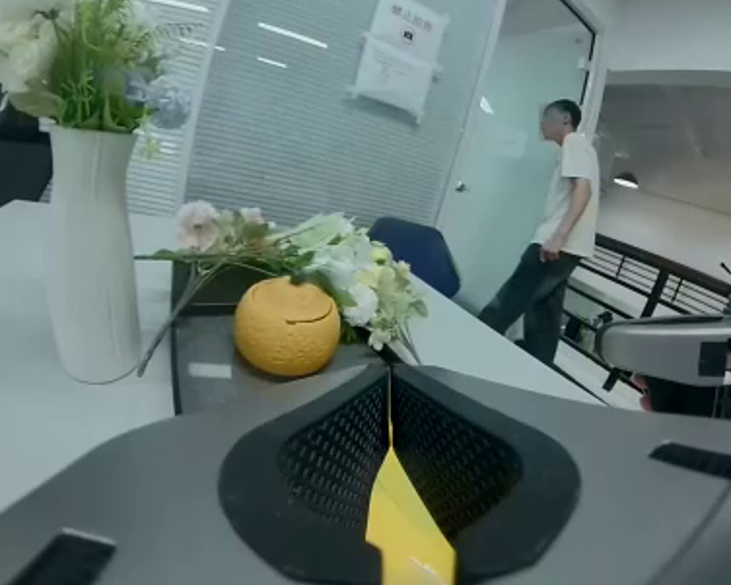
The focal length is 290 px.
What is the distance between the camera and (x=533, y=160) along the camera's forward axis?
1.649 meters

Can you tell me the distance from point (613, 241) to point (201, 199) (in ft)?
7.379

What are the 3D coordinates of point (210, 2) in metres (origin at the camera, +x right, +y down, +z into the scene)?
(-0.554, -0.922, 0.619)

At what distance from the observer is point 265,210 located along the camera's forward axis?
1057 mm

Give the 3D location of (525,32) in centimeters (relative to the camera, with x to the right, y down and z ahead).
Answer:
(98.4, -153.8, 117.3)

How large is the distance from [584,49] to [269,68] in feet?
6.787

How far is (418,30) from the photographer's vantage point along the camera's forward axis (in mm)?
871

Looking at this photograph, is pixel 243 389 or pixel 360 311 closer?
pixel 243 389

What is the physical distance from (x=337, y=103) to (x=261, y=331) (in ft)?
3.345

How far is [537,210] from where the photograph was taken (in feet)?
5.608

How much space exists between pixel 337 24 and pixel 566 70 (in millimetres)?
1677

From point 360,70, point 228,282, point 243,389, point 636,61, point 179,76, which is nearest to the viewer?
point 243,389

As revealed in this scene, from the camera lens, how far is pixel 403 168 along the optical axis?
3.850 ft

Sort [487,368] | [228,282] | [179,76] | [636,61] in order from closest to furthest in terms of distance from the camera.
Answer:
1. [228,282]
2. [487,368]
3. [179,76]
4. [636,61]

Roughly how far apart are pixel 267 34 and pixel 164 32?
929mm

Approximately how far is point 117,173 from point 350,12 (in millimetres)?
1110

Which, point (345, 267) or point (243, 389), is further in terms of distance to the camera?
point (345, 267)

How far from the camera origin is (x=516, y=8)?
3.450ft

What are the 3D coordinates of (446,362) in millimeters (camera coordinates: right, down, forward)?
(123, 111, 453)

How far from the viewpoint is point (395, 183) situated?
3.926ft

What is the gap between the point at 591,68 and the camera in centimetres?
124.5

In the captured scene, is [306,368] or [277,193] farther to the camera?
[277,193]

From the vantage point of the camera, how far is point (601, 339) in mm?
154
